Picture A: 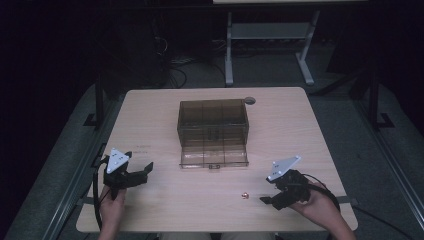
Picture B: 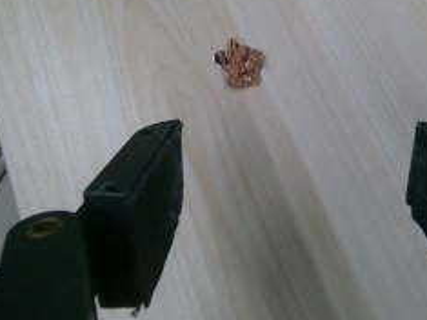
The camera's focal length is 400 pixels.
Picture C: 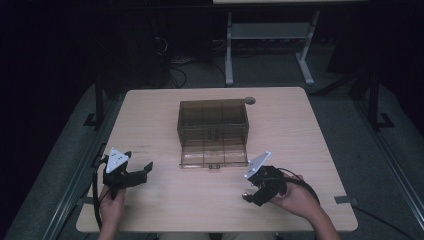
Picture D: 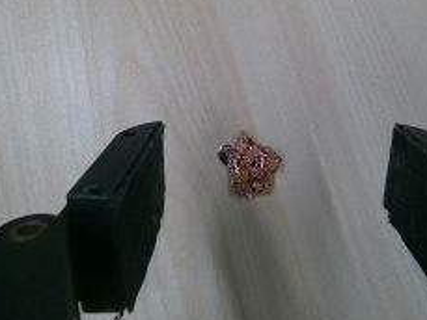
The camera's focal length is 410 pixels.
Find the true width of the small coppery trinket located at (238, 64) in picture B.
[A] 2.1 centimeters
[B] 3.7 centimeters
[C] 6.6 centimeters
[A]
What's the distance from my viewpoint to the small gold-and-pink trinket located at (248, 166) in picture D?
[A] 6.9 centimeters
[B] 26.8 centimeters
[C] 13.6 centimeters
[C]
